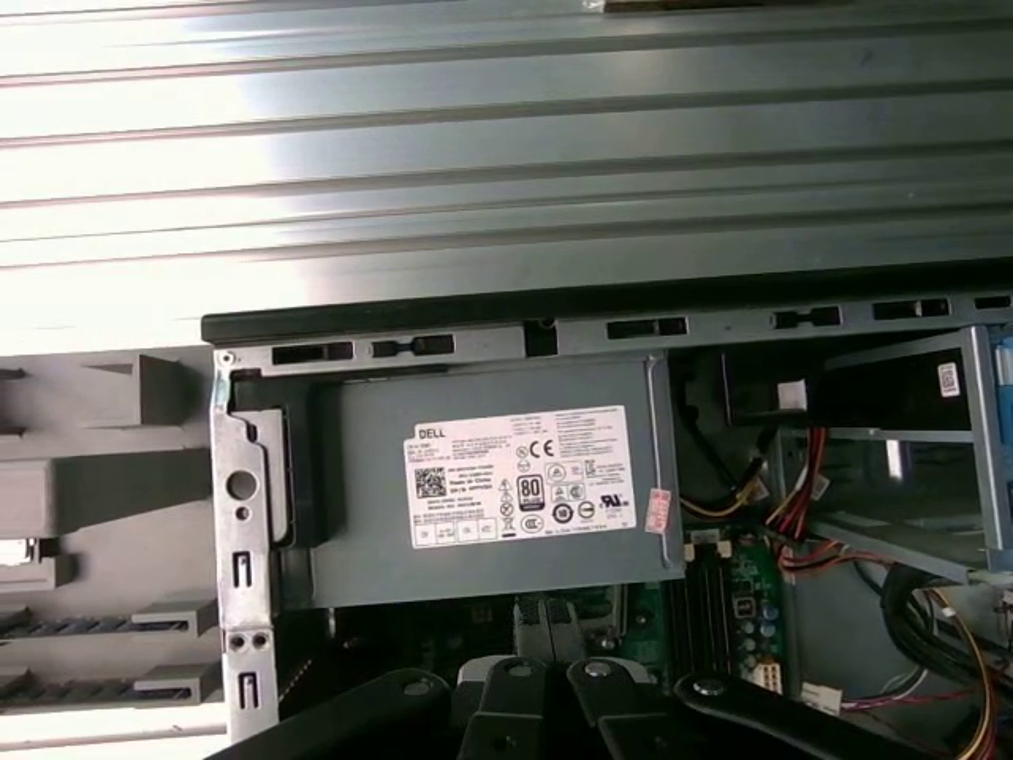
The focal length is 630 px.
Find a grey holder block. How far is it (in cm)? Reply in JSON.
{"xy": [54, 497], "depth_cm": 22.8}
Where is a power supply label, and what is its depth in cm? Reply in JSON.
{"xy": [526, 475], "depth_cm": 21.6}
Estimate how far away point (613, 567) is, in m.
0.21
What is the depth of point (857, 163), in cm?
38.8
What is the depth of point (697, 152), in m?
0.39
